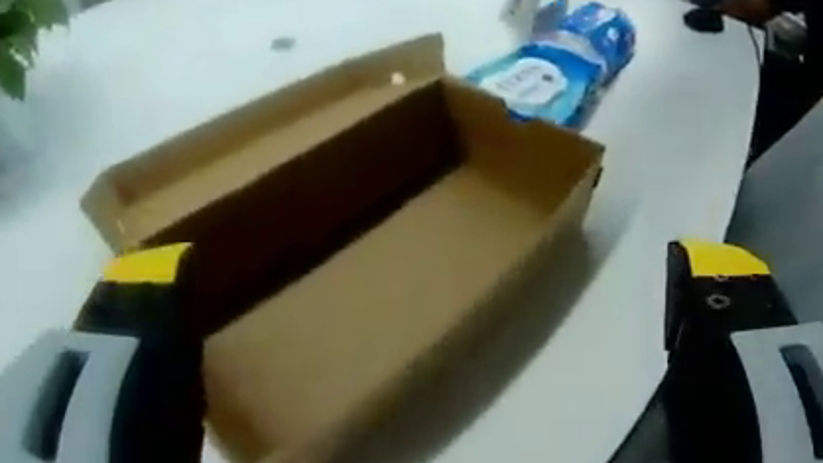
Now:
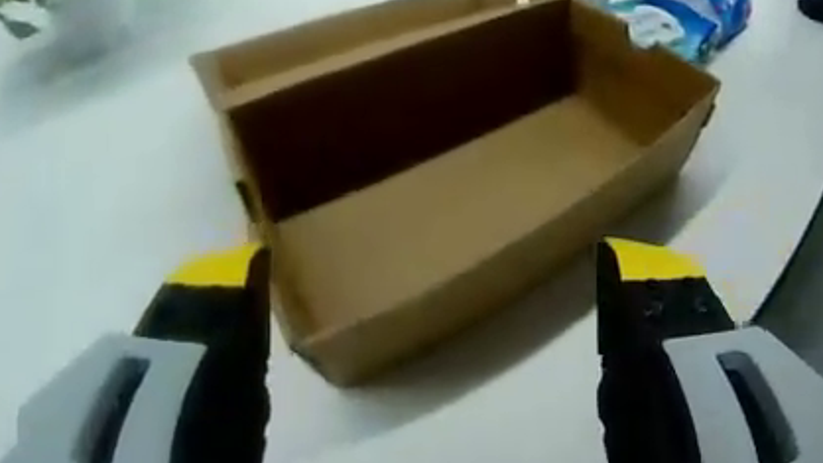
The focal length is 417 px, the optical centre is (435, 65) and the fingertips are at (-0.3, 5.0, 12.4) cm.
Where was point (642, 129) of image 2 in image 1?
[541, 195]
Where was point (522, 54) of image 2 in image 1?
[406, 136]
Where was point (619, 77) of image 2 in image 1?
[504, 148]
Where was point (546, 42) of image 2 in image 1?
[426, 122]
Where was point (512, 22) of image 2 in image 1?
[390, 111]
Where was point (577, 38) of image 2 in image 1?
[455, 117]
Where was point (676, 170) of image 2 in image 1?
[578, 225]
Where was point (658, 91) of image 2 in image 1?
[545, 160]
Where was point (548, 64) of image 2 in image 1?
[432, 140]
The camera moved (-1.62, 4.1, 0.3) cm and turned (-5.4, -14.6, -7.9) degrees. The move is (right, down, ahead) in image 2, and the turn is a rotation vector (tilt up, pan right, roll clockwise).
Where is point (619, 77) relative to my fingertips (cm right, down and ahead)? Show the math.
Same point in image 1: (504, 148)
Lens distortion: small
Without the rotation = (504, 148) rotated by (5.4, 14.6, 7.9) degrees = (608, 129)
Disparity in y = 129 - 77 = 52 px
Pixels from centre = 129 - 65 = 64 px
Depth = (focal length * move down - pixels from centre * move ahead) / disparity = (417 * 4.1 - 64 * 0.3) / 52 = (1709.7 - 19.2) / 52 = 1690.5 / 52 = 32.5 cm
Right of the camera: about 15.4 cm
Down from the camera: about 1.0 cm
From the fingertips = (right, down, depth) - fingertips = (15.4, 1.0, 32.5) - (-0.3, 5.0, 12.4) = (15.7, -4.0, 20.1) cm
Between the fingers? no
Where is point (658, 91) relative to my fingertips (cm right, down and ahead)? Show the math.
Same point in image 1: (545, 160)
Lens distortion: significant, but it mostly cancels in the depth
Without the rotation = (545, 160) rotated by (5.4, 14.6, 7.9) degrees = (652, 150)
Disparity in y = 150 - 91 = 59 px
Pixels from centre = 150 - 65 = 85 px
Depth = (focal length * move down - pixels from centre * move ahead) / disparity = (417 * 4.1 - 85 * 0.3) / 59 = (1709.7 - 25.5) / 59 = 1684.2 / 59 = 28.5 cm
Right of the camera: about 17.0 cm
Down from the camera: about 2.0 cm
From the fingertips = (right, down, depth) - fingertips = (17.0, 2.0, 28.5) - (-0.3, 5.0, 12.4) = (17.3, -3.0, 16.1) cm
Between the fingers? no
